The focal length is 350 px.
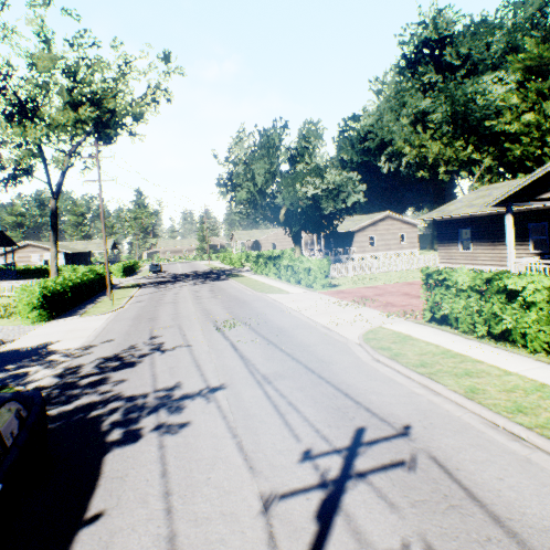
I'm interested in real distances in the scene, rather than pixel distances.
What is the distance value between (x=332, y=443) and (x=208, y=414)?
2.78 m

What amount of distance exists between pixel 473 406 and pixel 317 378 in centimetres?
352

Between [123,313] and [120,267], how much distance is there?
31335mm

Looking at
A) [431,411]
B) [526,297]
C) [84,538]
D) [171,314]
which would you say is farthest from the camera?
[171,314]

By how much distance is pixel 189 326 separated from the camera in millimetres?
16254

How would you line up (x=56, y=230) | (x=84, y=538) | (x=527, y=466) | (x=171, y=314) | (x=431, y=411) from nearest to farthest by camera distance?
(x=84, y=538), (x=527, y=466), (x=431, y=411), (x=171, y=314), (x=56, y=230)

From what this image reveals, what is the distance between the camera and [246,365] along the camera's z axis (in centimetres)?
1052

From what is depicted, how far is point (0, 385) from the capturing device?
1007cm

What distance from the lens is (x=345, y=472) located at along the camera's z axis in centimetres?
550

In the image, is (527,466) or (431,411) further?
(431,411)

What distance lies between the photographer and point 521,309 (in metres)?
9.83

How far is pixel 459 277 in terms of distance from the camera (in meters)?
11.7

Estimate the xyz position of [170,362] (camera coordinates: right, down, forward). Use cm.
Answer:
(-325, 270, 1123)

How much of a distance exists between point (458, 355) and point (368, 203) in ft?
239

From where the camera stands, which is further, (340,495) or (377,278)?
(377,278)

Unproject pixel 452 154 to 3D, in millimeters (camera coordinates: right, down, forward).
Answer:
(24462, -16748, 47609)

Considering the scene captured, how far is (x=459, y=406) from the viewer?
284 inches

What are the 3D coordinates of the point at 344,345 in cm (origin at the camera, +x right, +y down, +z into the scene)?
(225, 226, 1168)

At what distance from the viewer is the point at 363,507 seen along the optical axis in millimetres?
4786

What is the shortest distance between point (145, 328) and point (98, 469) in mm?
10878

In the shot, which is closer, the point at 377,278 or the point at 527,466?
the point at 527,466

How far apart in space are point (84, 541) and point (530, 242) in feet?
73.7

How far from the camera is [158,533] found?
463 cm
